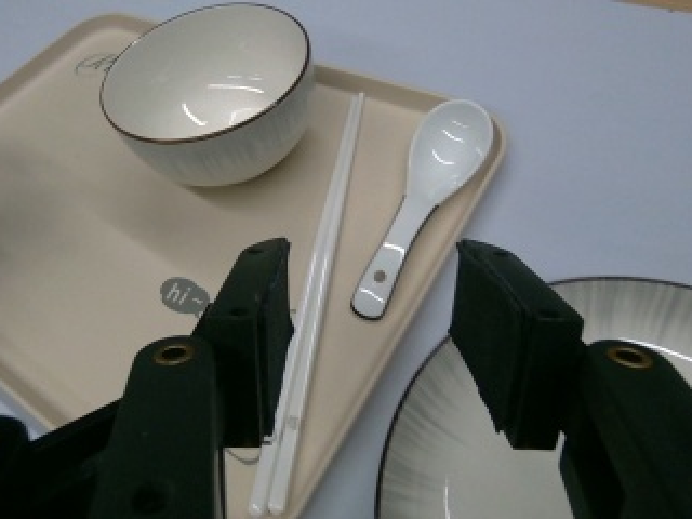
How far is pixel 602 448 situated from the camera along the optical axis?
0.066m

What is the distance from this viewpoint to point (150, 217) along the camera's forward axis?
0.917ft

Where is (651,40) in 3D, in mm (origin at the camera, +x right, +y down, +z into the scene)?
(197, -142, 307)

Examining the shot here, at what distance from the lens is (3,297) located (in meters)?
0.263

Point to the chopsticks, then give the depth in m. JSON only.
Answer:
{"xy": [329, 217], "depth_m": 0.260}

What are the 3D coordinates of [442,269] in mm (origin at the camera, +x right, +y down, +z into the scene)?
(48, 5, 238)

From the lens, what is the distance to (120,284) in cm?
25.7

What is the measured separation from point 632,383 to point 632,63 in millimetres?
305

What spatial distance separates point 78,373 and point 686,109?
363 mm

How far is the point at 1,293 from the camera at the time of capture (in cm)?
26.5

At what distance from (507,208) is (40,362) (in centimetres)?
25.8

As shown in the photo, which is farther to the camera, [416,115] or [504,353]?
[416,115]

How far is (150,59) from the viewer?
27.6 centimetres

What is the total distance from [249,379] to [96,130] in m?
0.322

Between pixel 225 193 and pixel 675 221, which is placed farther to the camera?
pixel 225 193

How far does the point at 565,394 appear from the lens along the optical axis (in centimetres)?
7.7

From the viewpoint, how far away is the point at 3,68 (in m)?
0.392

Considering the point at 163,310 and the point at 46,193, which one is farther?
the point at 46,193
